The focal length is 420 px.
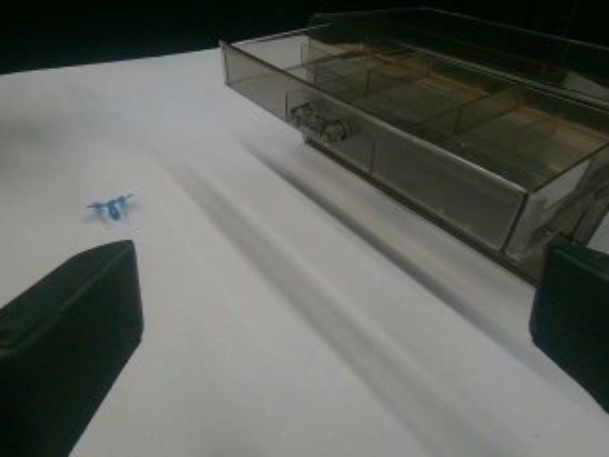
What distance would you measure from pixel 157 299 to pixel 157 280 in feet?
0.05

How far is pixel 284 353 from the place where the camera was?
0.20 metres

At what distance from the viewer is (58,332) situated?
62 mm

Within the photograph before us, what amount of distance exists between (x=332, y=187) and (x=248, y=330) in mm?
148

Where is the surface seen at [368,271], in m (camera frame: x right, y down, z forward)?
(0.038, 0.026, 0.251)

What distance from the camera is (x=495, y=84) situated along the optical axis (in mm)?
248

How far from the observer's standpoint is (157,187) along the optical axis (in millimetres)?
309

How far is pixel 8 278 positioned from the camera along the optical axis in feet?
0.74

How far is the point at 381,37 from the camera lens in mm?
326

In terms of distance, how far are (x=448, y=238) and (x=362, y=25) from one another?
18.5 cm

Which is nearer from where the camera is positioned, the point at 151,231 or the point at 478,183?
the point at 478,183

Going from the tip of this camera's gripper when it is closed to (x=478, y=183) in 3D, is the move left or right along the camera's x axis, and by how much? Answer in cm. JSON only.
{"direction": "right", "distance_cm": 6.1}

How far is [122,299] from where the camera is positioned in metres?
0.08

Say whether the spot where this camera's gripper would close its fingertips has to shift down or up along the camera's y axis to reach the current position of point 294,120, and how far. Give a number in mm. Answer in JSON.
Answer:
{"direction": "up", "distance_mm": 69}

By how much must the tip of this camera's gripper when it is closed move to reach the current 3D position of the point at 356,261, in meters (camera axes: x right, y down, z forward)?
(0.027, 0.014, 0.143)

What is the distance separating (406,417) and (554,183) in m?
0.11

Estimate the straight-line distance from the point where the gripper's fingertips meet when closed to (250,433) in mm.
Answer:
100

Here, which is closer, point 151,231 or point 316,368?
point 316,368

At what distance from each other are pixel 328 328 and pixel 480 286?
9.7 centimetres

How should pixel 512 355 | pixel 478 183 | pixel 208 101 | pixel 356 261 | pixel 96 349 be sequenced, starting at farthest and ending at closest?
pixel 208 101
pixel 356 261
pixel 512 355
pixel 478 183
pixel 96 349

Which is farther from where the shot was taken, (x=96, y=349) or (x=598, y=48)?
(x=598, y=48)

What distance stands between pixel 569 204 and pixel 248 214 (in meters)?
0.19

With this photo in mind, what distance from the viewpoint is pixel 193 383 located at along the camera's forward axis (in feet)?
0.61

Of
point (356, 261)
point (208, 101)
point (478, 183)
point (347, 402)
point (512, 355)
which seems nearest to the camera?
point (478, 183)

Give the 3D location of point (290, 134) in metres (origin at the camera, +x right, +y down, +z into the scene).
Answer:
(-0.014, -0.089, 0.393)

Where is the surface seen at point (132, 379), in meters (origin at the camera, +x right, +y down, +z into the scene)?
(-0.078, 0.069, 0.184)

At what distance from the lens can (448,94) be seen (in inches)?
10.29
